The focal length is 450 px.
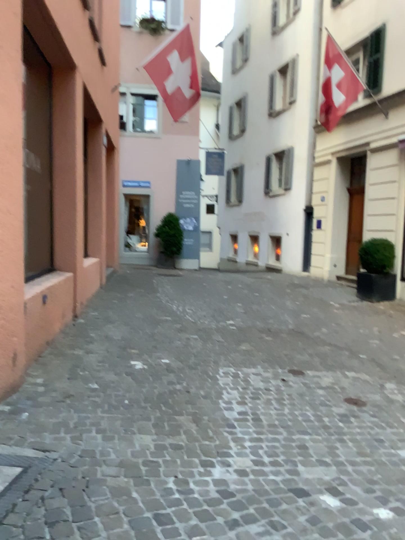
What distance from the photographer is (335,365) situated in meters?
4.97

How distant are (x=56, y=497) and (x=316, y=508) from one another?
1.28 m

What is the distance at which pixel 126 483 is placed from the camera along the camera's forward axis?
7.45 feet

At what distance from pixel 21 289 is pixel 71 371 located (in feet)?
3.28

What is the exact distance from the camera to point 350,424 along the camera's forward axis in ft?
11.2

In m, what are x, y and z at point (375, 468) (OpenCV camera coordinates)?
(1.07, 1.26, 2.75)

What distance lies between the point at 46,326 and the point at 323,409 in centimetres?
273

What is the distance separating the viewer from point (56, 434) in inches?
108

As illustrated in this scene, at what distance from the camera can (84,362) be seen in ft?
13.8

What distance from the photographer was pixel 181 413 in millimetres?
3283

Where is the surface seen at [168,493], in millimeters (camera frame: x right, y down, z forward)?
(-164, 1144, 2225)

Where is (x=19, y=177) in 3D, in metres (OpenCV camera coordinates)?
(-1.32, -0.63, 3.22)

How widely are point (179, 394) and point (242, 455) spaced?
1.04 meters

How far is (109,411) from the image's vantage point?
3.17 m

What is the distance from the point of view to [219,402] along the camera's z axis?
3.57m

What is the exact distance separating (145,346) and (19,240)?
2.18 metres

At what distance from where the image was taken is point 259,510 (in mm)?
2174
